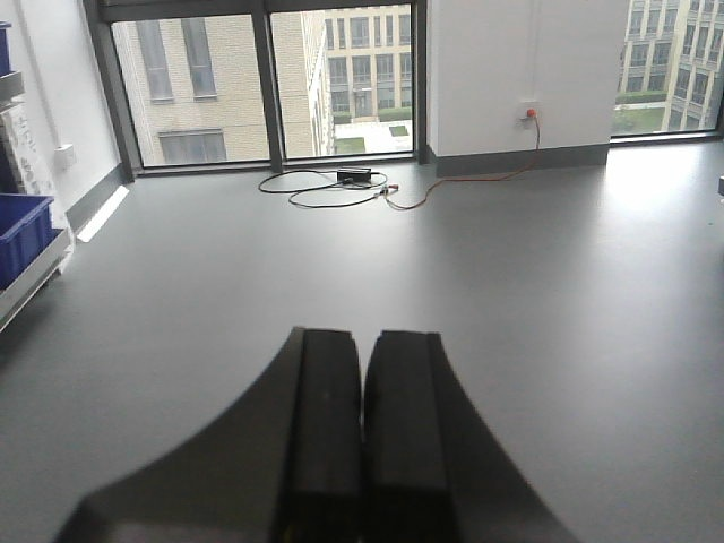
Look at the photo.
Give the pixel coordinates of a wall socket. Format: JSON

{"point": [529, 112]}

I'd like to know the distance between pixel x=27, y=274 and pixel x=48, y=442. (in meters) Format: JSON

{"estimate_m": 0.54}

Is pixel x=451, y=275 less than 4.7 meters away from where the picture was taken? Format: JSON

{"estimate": true}

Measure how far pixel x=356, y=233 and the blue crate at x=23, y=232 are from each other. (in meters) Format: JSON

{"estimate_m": 1.19}

